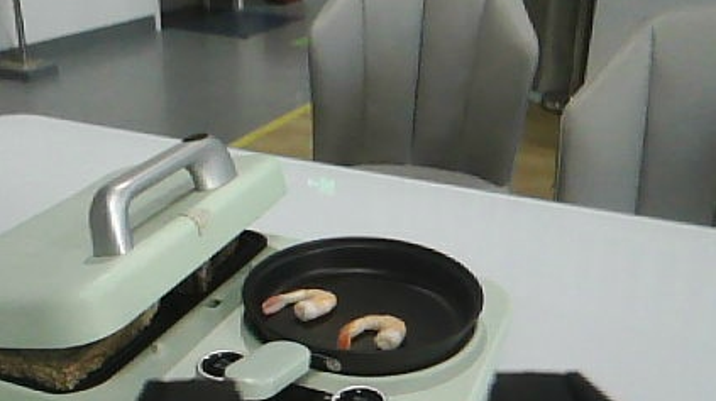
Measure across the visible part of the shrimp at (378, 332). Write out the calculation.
Actual size ≈ 4.3 cm
Endpoints: (339, 332), (405, 332)
Size in pixels = 405 − 339 = 66 px
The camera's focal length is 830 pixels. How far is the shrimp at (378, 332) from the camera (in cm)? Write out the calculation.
Depth = focal length × actual size ÷ size in pixels = 830 × 4.3 ÷ 66 = 54.1 cm
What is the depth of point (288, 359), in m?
0.46
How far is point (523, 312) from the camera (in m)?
0.70
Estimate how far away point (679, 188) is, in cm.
130.1
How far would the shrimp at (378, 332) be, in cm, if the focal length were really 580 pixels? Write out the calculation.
Depth = focal length × actual size ÷ size in pixels = 580 × 4.3 ÷ 66 = 37.8 cm
